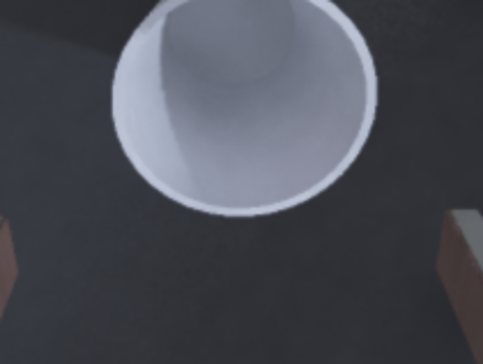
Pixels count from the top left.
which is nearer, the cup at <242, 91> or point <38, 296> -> The cup at <242, 91> is closest.
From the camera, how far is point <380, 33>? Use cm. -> About 28.3 cm.
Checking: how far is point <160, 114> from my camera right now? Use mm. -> Depth: 243 mm.
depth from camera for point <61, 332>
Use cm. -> I'd say 36.1 cm.
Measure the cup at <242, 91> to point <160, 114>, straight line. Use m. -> 0.052 m or so.
